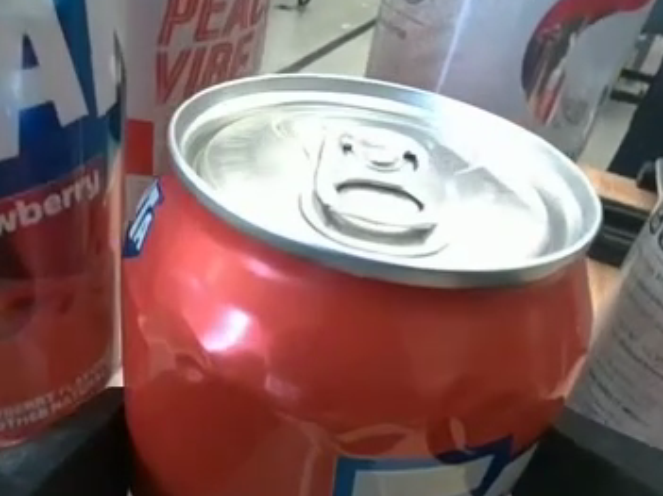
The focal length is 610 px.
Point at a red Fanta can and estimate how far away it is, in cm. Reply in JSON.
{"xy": [361, 398], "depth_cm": 6.1}
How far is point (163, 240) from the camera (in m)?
0.07
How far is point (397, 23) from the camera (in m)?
0.13
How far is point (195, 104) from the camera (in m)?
0.08
